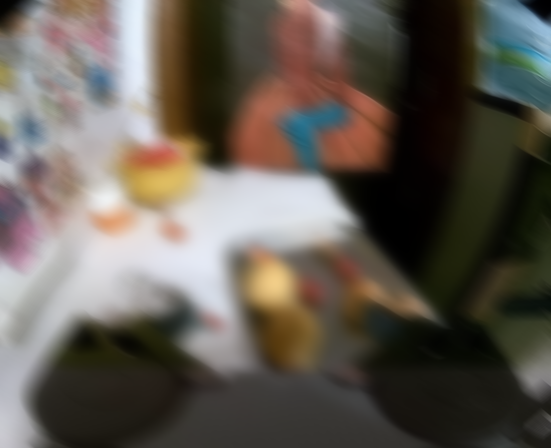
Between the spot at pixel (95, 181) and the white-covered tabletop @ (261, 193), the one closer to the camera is the spot at pixel (95, 181).
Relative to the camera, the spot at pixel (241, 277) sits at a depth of 32.1 centimeters.
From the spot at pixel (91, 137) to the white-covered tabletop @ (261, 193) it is 38.1 centimeters.
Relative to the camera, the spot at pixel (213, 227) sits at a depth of 42.7 centimeters.
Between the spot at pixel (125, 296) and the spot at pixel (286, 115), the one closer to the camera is the spot at pixel (125, 296).
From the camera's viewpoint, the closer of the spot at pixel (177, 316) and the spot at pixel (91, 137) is the spot at pixel (177, 316).
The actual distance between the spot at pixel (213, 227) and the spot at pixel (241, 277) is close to 14.1 centimeters.
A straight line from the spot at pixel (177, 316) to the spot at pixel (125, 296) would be 23.0 centimeters long.
